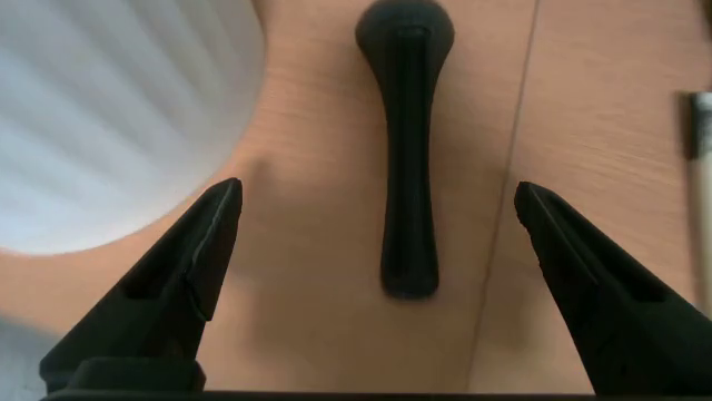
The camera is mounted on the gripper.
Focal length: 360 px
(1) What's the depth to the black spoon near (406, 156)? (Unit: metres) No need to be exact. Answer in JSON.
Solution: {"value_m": 0.16}
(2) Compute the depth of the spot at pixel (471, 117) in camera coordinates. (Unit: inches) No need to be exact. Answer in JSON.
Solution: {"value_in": 7}
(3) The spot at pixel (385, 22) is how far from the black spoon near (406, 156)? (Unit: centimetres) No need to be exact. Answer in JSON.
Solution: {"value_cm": 7}
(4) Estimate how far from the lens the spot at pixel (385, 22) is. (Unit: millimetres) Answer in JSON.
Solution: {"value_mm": 177}
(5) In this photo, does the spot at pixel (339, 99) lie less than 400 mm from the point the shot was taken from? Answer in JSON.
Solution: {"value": true}
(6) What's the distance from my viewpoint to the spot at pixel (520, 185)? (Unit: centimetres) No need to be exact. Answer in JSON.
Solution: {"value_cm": 14}
